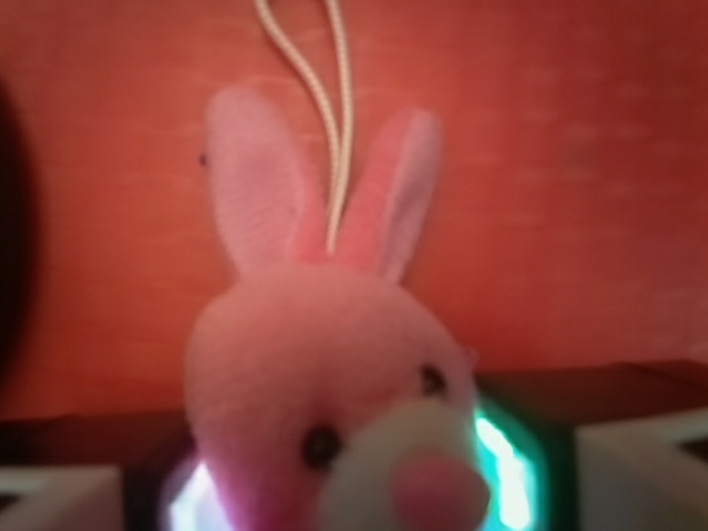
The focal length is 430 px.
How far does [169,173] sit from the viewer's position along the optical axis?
8.2 centimetres

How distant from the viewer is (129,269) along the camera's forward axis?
8.2cm

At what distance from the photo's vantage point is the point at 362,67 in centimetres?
8.2

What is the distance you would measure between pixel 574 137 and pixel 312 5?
0.057 m

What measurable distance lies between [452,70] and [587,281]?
0.048 metres

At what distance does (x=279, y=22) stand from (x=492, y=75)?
0.140 feet

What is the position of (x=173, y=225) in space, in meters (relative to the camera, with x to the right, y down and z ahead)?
(-0.035, -0.008, 0.082)

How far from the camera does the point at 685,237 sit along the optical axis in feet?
0.269

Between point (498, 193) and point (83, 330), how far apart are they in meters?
0.086

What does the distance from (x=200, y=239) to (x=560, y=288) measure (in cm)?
7.0

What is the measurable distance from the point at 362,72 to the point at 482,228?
3.7 centimetres

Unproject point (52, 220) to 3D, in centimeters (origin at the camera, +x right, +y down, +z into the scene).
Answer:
(-6.0, -0.9, 8.1)

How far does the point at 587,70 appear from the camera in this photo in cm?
8.3

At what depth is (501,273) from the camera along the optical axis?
81 millimetres

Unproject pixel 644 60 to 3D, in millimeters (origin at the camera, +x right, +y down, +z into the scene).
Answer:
(58, -42, 83)

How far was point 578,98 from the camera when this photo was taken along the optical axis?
8.3 centimetres

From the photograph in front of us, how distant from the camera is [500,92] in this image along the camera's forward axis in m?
0.083

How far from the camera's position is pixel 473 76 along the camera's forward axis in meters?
0.083
